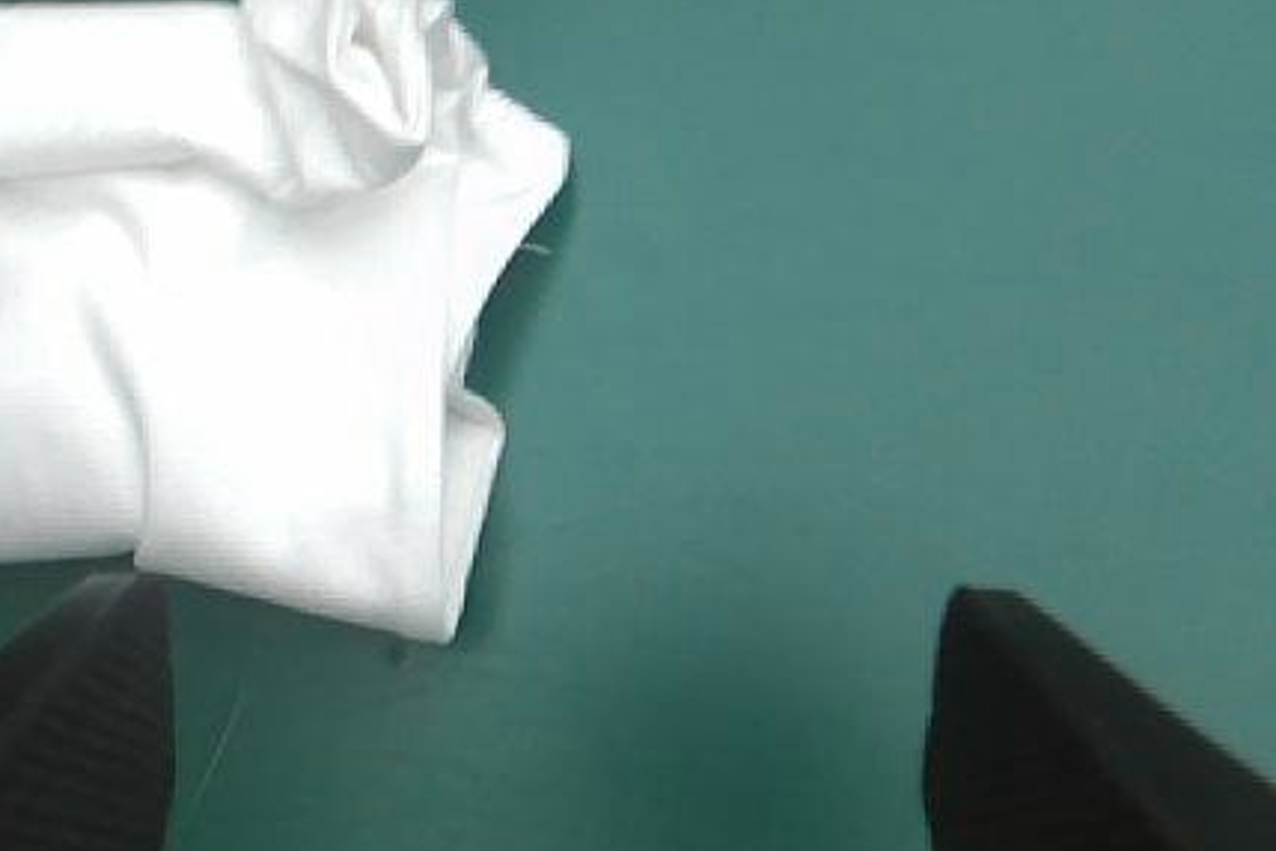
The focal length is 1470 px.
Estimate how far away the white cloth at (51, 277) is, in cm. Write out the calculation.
Physical size ~ 11.8 cm
Edge pixels: (17, 557), (86, 5)
Size in the image = sqrt((86 - 17)**2 + (557 - 5)**2) = 556 px
Depth = focal length * physical size / size in the image = 1470 * 11.8 / 556 = 31.2 cm
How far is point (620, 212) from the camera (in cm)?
32.7
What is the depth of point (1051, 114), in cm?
31.9
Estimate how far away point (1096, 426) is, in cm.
30.2
